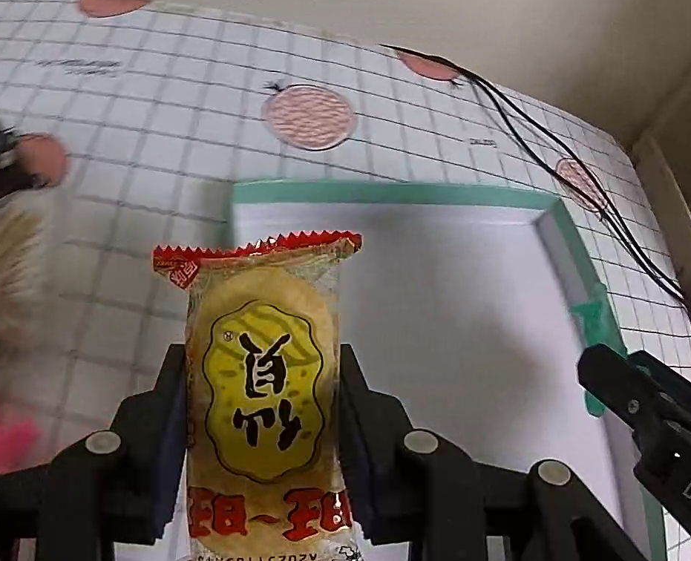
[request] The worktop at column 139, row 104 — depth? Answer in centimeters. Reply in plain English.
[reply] Roughly 25.6 cm.
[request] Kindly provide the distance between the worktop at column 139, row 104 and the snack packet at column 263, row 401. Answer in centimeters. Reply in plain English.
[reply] They're about 23.9 cm apart.
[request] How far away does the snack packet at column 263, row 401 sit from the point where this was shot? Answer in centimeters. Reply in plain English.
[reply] About 9.9 cm.
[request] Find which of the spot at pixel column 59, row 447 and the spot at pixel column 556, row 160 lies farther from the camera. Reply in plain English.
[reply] The spot at pixel column 556, row 160 sits farther back.
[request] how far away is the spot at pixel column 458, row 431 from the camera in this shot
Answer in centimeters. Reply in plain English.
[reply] Roughly 22.0 cm.
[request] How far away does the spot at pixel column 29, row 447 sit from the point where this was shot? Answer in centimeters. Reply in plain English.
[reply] The camera is 14.9 cm from the spot at pixel column 29, row 447.
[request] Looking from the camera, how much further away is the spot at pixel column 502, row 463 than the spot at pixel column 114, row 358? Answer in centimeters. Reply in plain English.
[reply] About 3.7 cm further away.
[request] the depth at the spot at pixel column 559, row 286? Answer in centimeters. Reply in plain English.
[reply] Depth: 29.4 cm.
